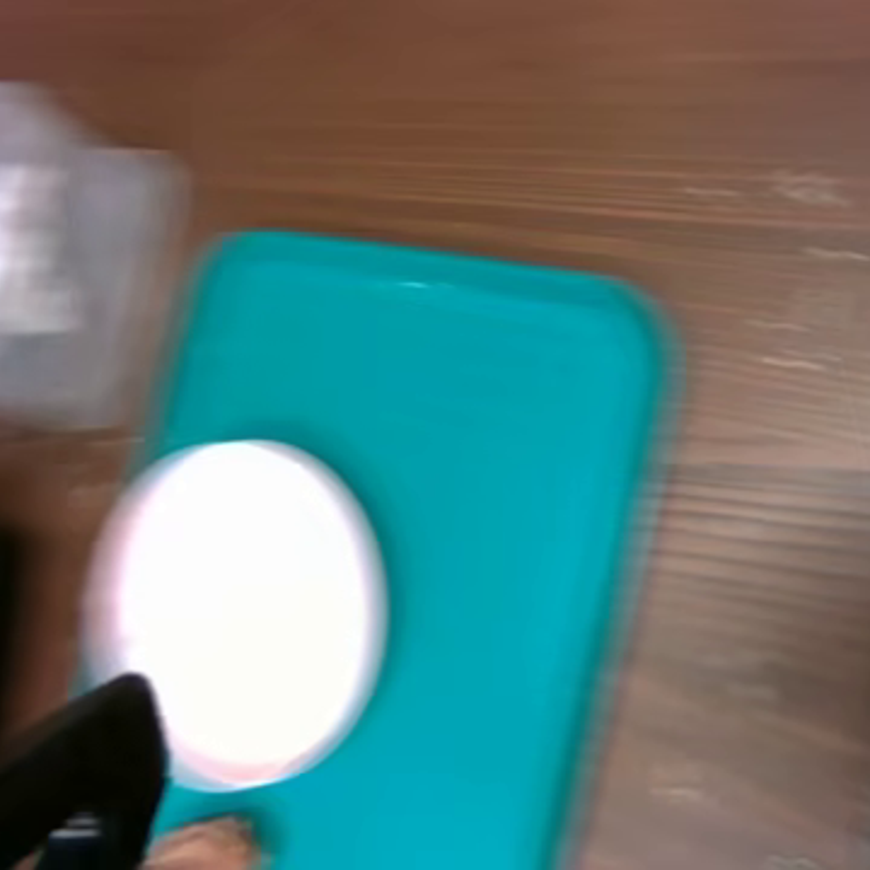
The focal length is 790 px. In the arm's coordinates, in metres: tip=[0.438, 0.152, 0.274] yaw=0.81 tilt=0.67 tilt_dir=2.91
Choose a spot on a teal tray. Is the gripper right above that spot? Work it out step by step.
Teal tray: at (460, 373)
Where the gripper would land: (758, 591)
Gap right in the image: about -0.149 m
Gap up in the image: about 0.110 m
Image right, in the arm's axes = (cos(yaw), sin(yaw)) = (cos(0.81), sin(0.81)) = (0.689, 0.724)
Image up, in the arm's axes = (-sin(yaw), cos(yaw)) = (-0.724, 0.689)
Move = gap right * image right + gap up * image up = -0.149 * (0.689, 0.724) + 0.110 * (-0.724, 0.689) = (-0.182, -0.032) m
Goal = tip + move = (0.438, 0.152) + (-0.182, -0.032) = (0.256, 0.120) m
Distance to move = sqrt((-0.182)^2 + (-0.032)^2) = 0.185 m
Lined up (within 0.02 m)? 0.185 >= 0.02, so no
